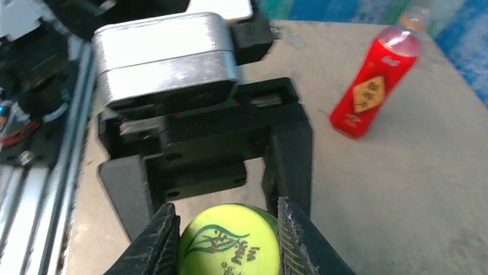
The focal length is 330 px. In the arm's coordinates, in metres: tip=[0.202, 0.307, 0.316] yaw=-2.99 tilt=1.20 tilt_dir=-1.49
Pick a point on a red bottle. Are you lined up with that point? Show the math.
Red bottle: pixel (372, 88)
Going straight down, the gripper lands: below the picture
Gap right in the picture: about 0.230 m
Gap up in the picture: about 0.275 m
Picture right, in the arm's axes = (cos(yaw), sin(yaw)) = (cos(-2.99), sin(-2.99)) = (-0.989, -0.151)
Picture up, in the arm's axes = (-sin(yaw), cos(yaw)) = (0.151, -0.989)
Move = gap right * picture right + gap up * picture up = 0.230 * (-0.989, -0.151) + 0.275 * (0.151, -0.989) = (-0.186, -0.307) m
New position = tip + move = (0.202, 0.307) + (-0.186, -0.307) = (0.016, 0.000) m
Distance to move = sqrt((-0.186)^2 + (-0.307)^2) = 0.359 m
Lined up (within 0.02 m)? 0.359 >= 0.02, so no
